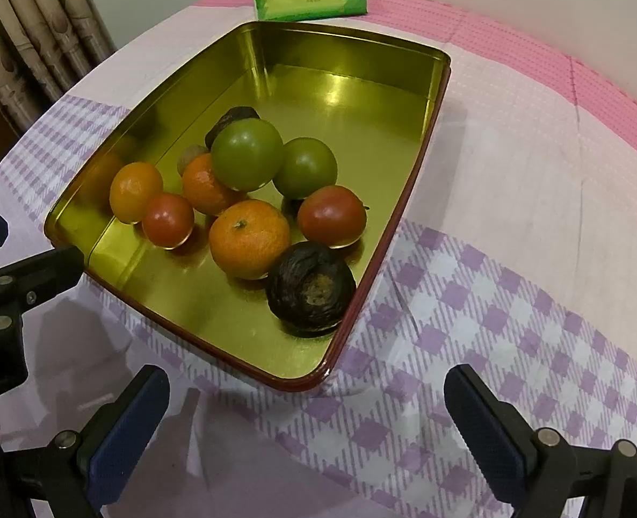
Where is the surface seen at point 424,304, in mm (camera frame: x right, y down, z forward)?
(52, 22, 157)

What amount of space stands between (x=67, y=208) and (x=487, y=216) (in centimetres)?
24.9

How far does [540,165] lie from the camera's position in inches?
7.87

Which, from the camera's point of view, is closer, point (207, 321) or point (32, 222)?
point (207, 321)

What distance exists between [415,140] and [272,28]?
0.152 meters

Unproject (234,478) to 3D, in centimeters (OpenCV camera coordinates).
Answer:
(-3.7, 10.0, 12.4)

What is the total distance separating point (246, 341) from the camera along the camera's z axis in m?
0.154

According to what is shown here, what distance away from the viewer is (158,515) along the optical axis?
11.3cm

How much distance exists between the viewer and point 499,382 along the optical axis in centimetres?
13.7

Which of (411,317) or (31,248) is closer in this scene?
(411,317)

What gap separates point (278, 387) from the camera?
0.102 metres

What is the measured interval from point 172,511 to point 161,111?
24.3 centimetres

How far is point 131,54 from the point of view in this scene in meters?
0.327

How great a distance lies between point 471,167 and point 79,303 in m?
0.268

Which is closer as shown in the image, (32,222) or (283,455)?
(283,455)

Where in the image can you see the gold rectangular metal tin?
[422,143]

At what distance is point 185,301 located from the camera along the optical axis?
16.5cm

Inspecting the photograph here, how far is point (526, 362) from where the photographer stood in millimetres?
140
